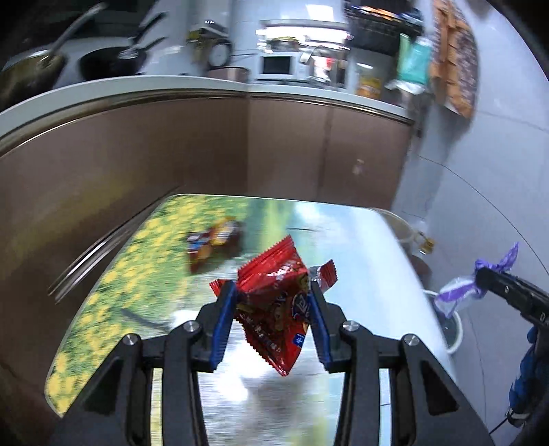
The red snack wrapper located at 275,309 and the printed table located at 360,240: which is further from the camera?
The more distant is the printed table.

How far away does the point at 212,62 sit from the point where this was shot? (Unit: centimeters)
Roughly 115.4cm from the viewpoint.

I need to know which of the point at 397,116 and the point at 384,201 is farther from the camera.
Farther: the point at 384,201

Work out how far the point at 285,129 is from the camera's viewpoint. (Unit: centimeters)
Looks like 105.2cm.

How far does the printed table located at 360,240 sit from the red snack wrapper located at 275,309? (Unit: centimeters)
That's roughly 36.6cm.

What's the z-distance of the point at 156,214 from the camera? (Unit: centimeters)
46.7cm.

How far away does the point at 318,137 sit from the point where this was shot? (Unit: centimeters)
102.3cm, roughly.

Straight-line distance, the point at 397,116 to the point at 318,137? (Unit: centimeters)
About 45.3cm, straight-line.

